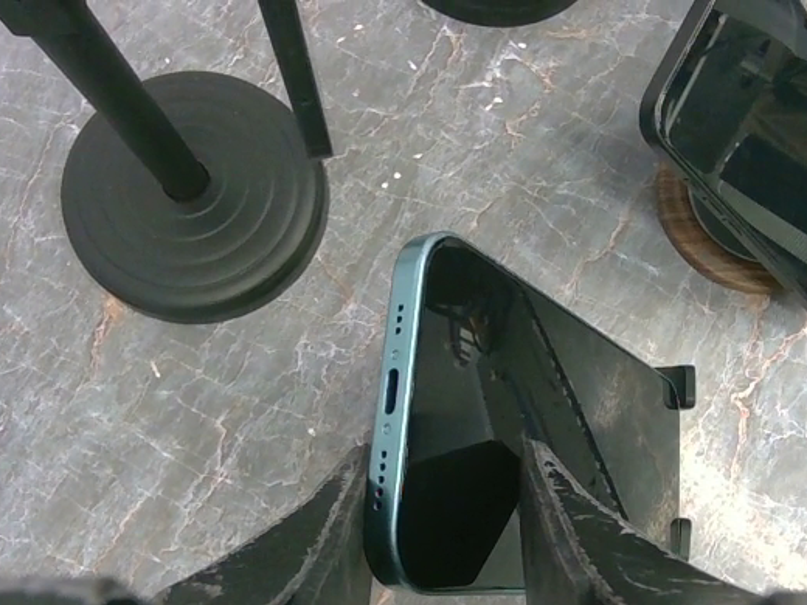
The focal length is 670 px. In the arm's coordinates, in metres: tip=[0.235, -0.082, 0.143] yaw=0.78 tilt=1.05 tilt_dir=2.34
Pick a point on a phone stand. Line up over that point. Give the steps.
Phone stand: at (196, 174)
Going straight down, the gripper lands at: (456, 458)
Offset right in the image ≈ -0.103 m
Offset up in the image ≈ 0.119 m
Image right, in the arm's axes = (cos(yaw), sin(yaw)) = (cos(0.78), sin(0.78)) = (0.711, 0.703)
Image up, in the arm's axes = (-sin(yaw), cos(yaw)) = (-0.703, 0.711)
Move = offset right × image right + offset up × image up = -0.103 × (0.711, 0.703) + 0.119 × (-0.703, 0.711) = (-0.157, 0.012) m
Goal = tip + move = (0.235, -0.082) + (-0.157, 0.012) = (0.078, -0.070) m
Distance to move = √((-0.157)² + 0.012²) = 0.157 m
Lined up before moving (within 0.02 m)? 0.157 ≥ 0.02, so no
